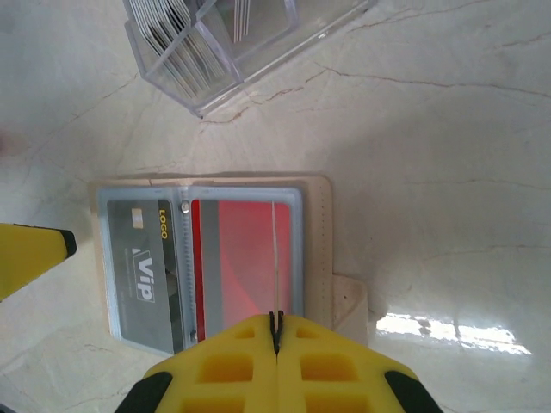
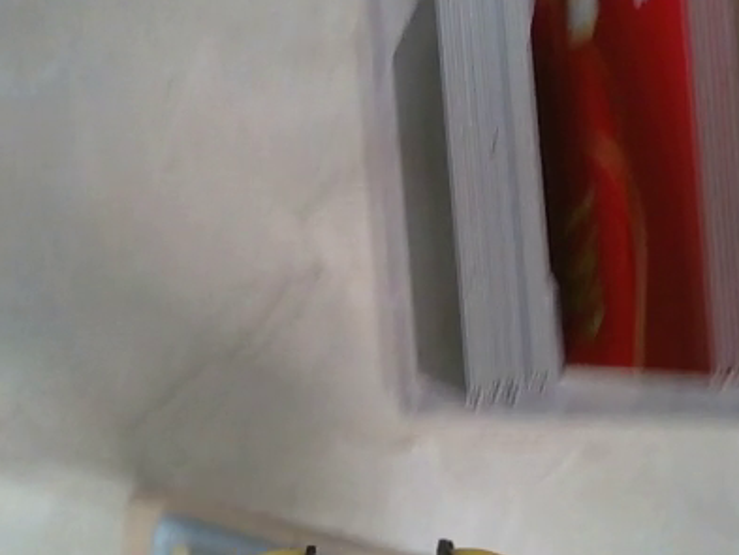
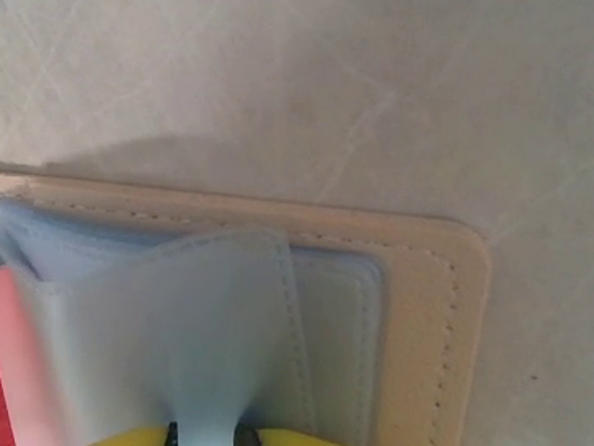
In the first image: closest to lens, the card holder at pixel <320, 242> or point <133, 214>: the card holder at pixel <320, 242>
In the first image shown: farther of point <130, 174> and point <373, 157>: point <130, 174>
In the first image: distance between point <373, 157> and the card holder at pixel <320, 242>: 4.1 cm
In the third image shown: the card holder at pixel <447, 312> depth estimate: 8.0 cm
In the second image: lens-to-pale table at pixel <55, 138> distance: 24.4 cm
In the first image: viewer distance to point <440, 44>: 11.4 cm
